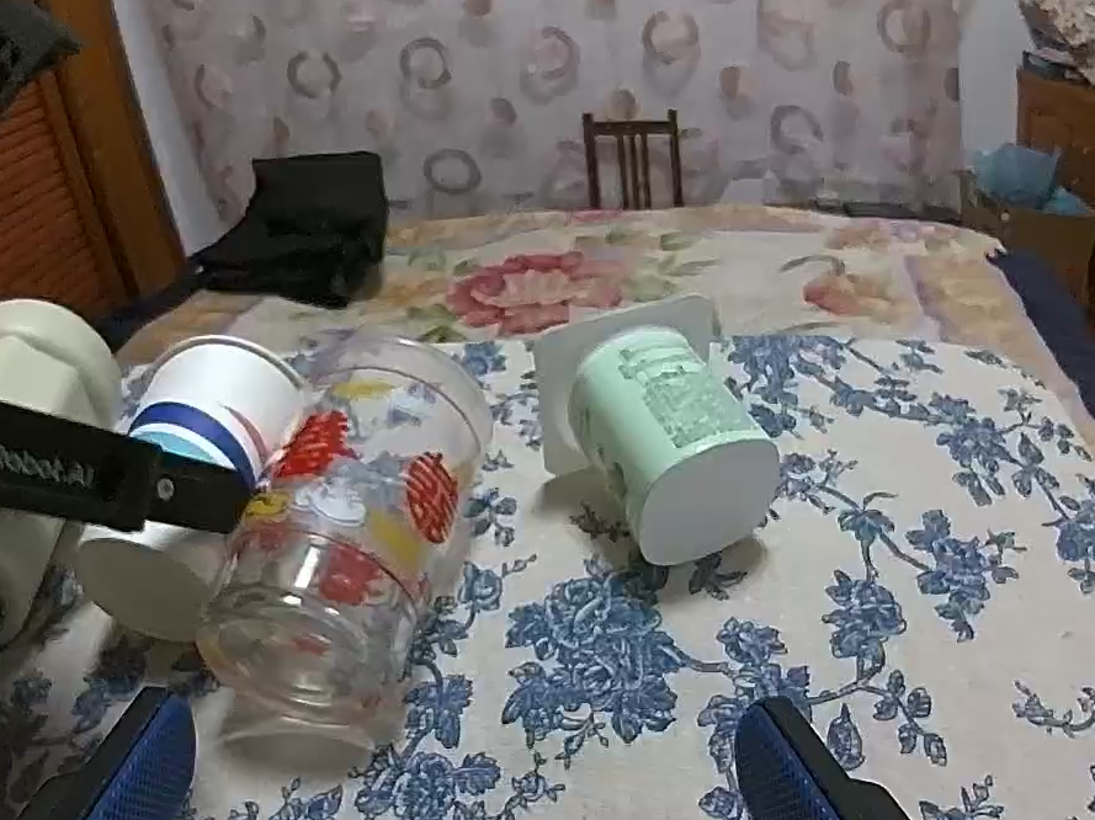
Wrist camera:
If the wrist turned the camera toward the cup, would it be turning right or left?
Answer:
Left
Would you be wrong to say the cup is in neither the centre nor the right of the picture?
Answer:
No
